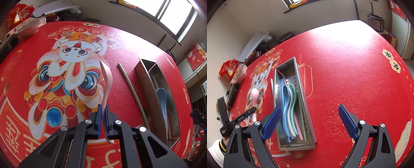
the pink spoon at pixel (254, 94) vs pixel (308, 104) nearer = pixel (308, 104)
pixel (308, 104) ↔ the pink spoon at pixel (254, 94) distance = 22.7 cm
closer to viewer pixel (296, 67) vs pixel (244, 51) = pixel (296, 67)
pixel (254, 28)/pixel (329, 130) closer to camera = pixel (329, 130)
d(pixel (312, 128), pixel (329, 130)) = 3.9 cm
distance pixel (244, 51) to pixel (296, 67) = 110.5 cm
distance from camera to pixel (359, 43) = 23.7 cm
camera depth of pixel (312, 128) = 16.2 cm
